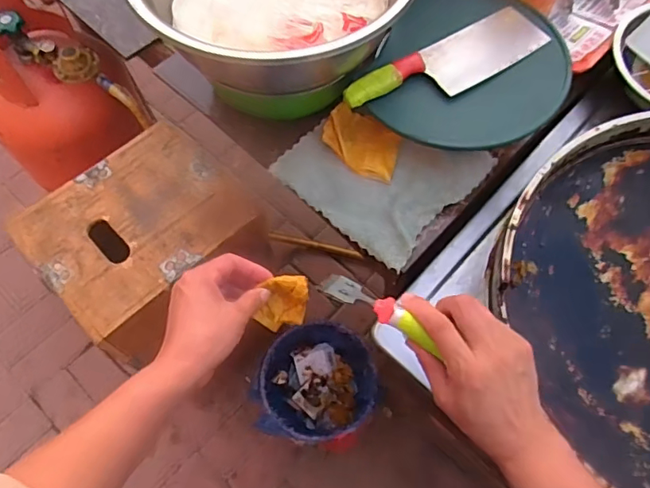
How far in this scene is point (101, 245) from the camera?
2.565 ft

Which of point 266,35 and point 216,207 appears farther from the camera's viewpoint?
point 216,207

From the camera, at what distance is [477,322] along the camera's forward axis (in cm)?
40.3

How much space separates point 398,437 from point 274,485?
0.328 meters

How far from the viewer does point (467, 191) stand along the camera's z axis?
0.731 metres

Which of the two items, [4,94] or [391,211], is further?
[4,94]

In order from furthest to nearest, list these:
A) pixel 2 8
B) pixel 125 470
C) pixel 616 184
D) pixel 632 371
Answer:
1. pixel 2 8
2. pixel 616 184
3. pixel 632 371
4. pixel 125 470

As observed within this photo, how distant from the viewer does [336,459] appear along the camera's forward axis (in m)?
1.283

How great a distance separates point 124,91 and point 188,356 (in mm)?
790

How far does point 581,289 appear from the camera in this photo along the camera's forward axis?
0.667 m

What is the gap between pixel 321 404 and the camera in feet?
3.758

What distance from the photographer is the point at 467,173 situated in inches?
29.27

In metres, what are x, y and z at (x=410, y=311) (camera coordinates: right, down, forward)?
(0.069, 0.055, 0.419)

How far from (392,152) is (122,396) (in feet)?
1.661

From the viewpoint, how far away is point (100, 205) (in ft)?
2.664

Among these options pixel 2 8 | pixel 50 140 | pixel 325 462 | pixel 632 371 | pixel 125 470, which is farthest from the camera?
pixel 325 462

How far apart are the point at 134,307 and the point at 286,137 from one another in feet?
1.108

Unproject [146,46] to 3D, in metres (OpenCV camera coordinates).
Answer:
(-0.303, -0.337, 0.886)

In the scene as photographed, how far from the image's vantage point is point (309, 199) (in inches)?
28.59

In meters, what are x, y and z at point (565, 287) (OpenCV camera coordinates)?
(0.312, 0.056, 0.669)

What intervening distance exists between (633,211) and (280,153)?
0.504 m

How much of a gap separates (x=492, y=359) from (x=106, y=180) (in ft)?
2.224

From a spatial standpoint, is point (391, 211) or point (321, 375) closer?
point (391, 211)
